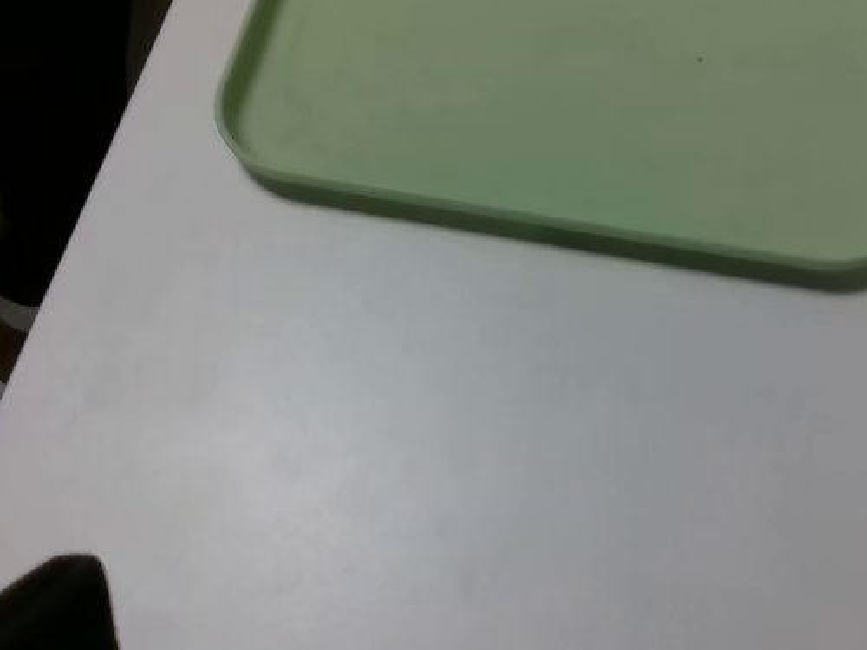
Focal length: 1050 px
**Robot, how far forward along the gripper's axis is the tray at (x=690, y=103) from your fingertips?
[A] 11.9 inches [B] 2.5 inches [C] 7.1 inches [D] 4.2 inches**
[A]

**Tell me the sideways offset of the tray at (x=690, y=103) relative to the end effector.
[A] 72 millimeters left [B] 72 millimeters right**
[B]

